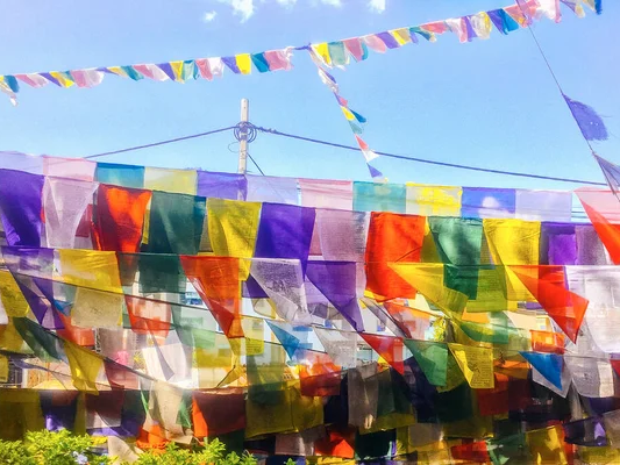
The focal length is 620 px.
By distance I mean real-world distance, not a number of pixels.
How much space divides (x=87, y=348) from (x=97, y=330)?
16cm

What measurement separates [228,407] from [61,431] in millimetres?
1529

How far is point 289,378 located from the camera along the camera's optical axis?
17.3 feet

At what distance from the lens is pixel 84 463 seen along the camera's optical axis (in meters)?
4.14

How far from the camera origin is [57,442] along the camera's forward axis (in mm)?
3871

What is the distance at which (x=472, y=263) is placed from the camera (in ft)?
16.7

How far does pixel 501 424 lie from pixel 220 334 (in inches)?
108

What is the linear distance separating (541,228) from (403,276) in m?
1.25

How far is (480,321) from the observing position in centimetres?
521

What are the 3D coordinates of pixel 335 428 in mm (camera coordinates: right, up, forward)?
(226, -1735, 5505)

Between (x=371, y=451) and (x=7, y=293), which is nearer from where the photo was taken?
(x=7, y=293)

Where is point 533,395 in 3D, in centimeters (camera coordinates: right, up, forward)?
(203, -149, 567)

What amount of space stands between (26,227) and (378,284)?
2687 millimetres

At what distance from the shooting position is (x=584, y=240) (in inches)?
200

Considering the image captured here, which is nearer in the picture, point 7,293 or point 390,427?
point 7,293

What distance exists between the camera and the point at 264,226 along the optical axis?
4.86m

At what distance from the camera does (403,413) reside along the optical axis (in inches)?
214

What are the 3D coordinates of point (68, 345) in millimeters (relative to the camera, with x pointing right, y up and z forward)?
(-1836, -861, 4714)

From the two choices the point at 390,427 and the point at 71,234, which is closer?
the point at 71,234

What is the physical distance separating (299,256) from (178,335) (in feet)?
3.65

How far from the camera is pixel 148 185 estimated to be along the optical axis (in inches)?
201
